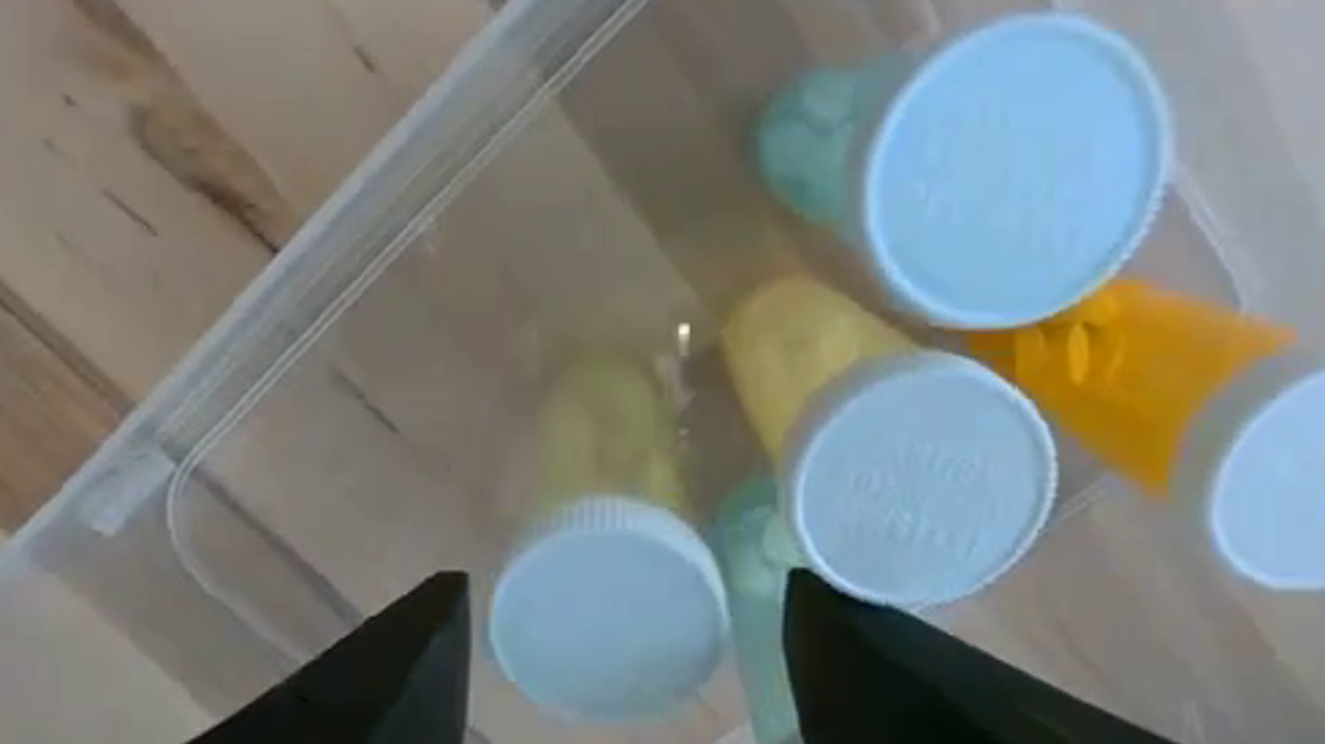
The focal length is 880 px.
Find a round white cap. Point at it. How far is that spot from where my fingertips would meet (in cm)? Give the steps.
Where the fingertips would meet: at (641, 602), depth ~ 10.9 cm
Round white cap: at (1288, 476), depth ~ 8.6 cm
Forward = object depth - fingertip depth = 8.6 - 10.9 = -2.3 cm
Right of the fingertips ~ 6.2 cm
Down from the fingertips ~ -1.6 cm
Distance = sqrt(forward**2 + right**2 + down**2) = sqrt((-2.3)**2 + 6.2**2 + (-1.6)**2) = 6.8 cm
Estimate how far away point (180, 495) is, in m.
0.164
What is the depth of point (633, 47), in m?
0.132
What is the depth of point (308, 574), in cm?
17.0
